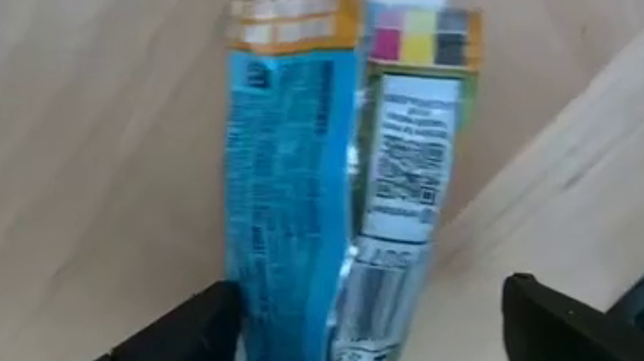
(1) Could you estimate how far the packet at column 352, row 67 is from the fingertips of the gripper? Round it. Say it as you would aloud.
Solution: four centimetres
